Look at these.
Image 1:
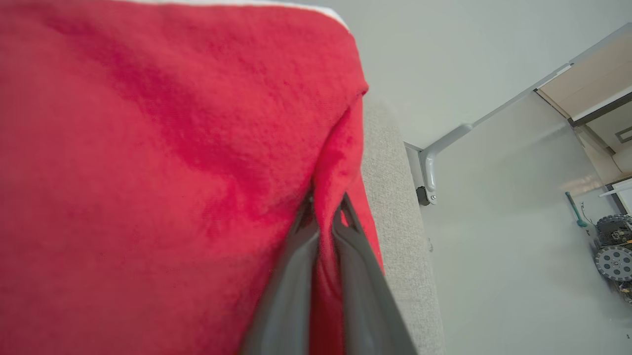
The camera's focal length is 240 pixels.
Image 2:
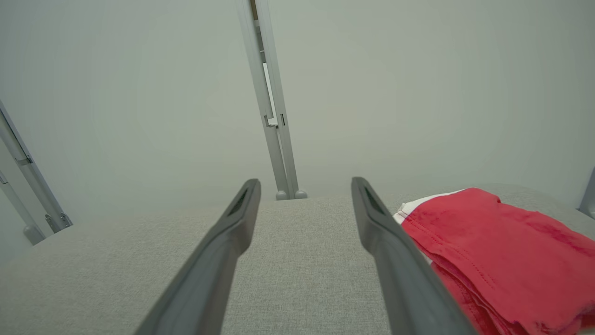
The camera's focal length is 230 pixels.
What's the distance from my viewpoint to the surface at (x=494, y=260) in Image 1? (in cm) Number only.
99.2
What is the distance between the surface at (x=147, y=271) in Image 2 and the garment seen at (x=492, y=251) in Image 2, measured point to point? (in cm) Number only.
42.5
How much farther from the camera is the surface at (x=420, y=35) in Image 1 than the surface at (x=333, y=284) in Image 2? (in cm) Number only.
24.9
